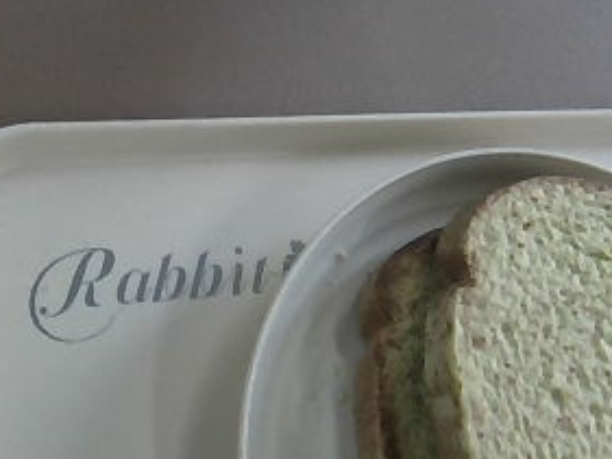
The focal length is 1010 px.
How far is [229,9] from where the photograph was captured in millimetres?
338

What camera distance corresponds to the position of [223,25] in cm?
33.5

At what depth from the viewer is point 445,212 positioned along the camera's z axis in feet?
1.093

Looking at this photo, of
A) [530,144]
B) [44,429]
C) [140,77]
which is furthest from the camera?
[530,144]

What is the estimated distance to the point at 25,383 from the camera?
0.273 metres

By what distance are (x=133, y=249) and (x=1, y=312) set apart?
1.73 inches

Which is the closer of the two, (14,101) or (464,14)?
(14,101)

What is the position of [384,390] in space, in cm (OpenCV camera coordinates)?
(2.3, 4.7, 30.0)

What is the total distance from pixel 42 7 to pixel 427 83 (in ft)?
0.440

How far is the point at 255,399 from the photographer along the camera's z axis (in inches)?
11.73

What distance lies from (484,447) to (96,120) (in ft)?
0.485

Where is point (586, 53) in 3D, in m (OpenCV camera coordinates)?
(0.103, -0.065, 0.391)

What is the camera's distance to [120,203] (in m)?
0.300

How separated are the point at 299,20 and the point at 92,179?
9.6 cm

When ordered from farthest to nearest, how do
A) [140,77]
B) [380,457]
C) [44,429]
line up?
[140,77] → [380,457] → [44,429]

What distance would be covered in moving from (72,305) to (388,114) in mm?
123

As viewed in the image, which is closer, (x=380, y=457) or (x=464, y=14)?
(x=380, y=457)

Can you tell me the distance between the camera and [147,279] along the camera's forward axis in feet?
0.974

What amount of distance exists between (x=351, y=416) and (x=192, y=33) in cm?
13.2

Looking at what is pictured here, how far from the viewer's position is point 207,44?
33.0 cm

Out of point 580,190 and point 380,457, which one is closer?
point 380,457

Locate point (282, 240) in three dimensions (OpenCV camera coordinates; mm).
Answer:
(-8, 3, 319)

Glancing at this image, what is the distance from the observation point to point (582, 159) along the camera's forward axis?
374mm
